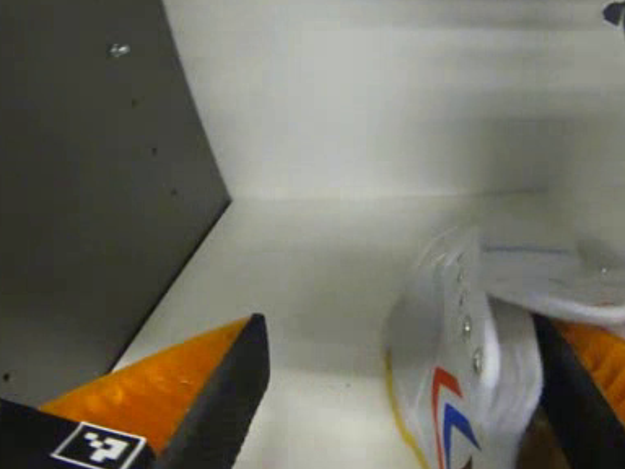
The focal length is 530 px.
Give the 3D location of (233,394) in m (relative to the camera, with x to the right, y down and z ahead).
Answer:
(-0.021, 0.047, 0.127)

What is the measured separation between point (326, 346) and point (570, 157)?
0.174 meters

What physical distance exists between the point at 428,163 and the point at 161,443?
22.9 centimetres

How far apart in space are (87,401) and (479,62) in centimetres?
22.5

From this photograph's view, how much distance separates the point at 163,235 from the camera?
0.902ft

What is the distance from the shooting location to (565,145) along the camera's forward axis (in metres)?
0.255

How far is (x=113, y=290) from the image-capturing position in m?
0.232

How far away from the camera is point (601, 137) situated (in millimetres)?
247

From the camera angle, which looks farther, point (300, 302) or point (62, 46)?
point (300, 302)

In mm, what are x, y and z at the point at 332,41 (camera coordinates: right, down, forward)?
(8, -103, 231)

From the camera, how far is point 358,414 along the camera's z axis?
0.606 ft

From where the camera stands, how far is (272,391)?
0.661 ft

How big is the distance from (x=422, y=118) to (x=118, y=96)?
154mm

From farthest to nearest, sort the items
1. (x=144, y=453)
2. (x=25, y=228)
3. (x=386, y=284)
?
(x=386, y=284), (x=25, y=228), (x=144, y=453)

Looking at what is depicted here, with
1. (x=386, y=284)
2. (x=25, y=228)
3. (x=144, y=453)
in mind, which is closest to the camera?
(x=144, y=453)

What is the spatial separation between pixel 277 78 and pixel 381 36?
0.062 meters

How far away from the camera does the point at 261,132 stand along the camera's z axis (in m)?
0.287

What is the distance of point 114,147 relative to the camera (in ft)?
0.759

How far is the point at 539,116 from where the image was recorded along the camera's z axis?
0.799 feet

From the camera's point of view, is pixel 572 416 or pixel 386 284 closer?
pixel 572 416

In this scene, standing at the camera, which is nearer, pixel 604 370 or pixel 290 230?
pixel 604 370

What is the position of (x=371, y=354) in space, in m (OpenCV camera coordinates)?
(0.022, 0.057, 0.211)

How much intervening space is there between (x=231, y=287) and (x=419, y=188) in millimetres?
124
